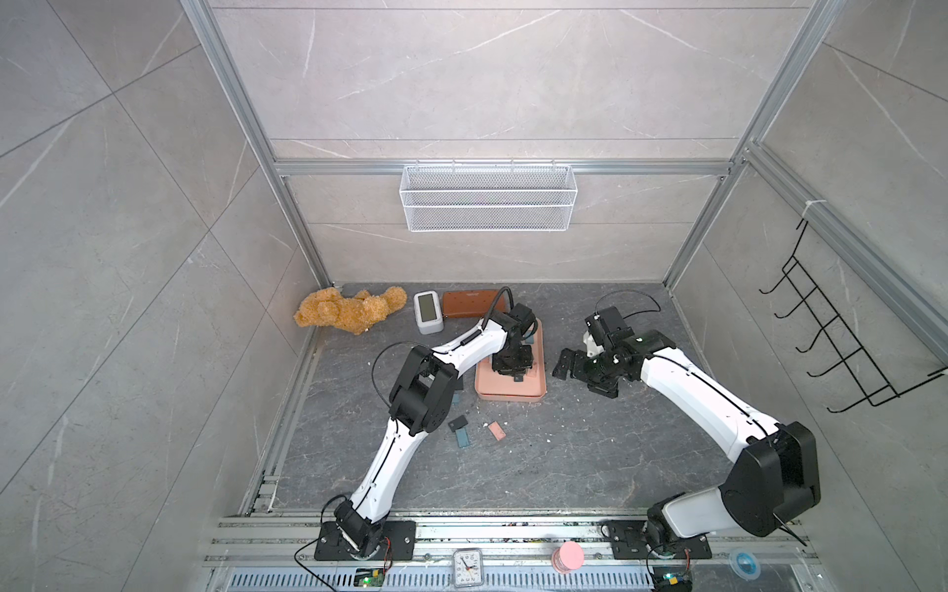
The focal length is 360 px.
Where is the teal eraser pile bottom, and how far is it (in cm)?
(463, 440), 88.7 cm
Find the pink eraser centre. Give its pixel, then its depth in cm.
(498, 433), 89.7 cm
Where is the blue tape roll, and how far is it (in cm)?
(744, 564), 73.1 cm
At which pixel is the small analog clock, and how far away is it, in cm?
(468, 564), 71.2 cm
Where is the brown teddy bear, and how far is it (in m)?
(357, 314), 1.008 m
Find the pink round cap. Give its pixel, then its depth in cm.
(569, 557), 65.4 cm
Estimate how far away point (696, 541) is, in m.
0.752
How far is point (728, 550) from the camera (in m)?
0.754
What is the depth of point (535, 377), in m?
1.002
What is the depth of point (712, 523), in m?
0.549
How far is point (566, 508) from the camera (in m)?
0.807
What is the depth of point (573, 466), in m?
0.856
